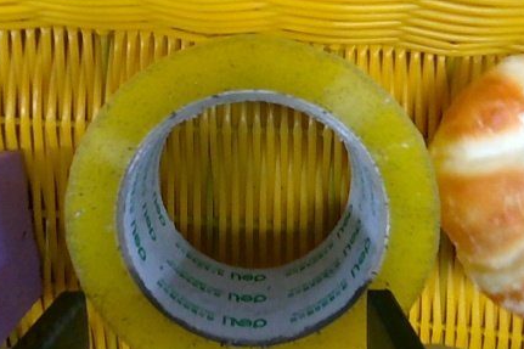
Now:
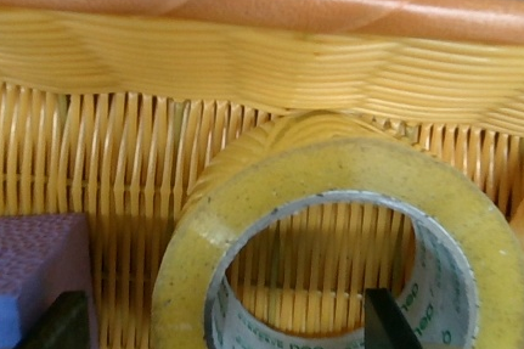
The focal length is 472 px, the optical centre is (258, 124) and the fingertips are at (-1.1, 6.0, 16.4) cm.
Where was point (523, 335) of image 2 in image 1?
[434, 230]
